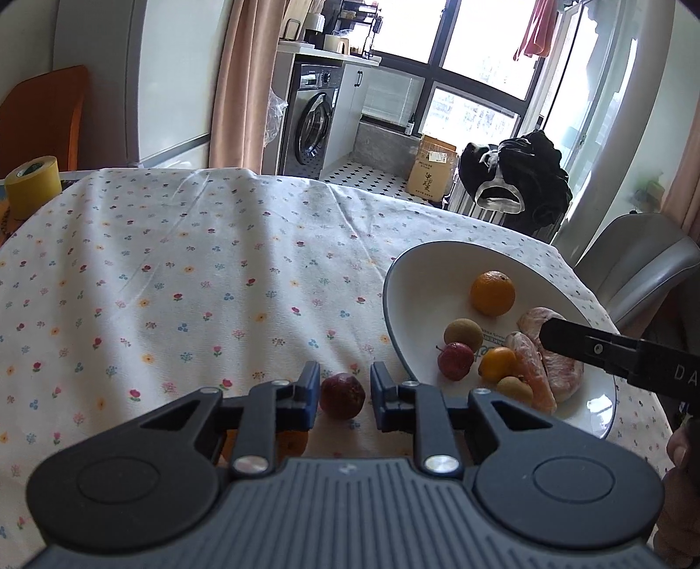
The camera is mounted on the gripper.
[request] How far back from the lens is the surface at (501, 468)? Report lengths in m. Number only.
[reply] 0.054
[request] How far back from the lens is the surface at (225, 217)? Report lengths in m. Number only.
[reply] 0.296
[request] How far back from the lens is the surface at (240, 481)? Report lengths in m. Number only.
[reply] 0.054
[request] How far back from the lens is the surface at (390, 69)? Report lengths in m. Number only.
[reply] 2.171
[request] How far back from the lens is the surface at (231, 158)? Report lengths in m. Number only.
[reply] 1.023
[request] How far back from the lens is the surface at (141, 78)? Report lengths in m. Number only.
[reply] 0.548
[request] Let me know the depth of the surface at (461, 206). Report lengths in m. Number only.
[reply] 1.150
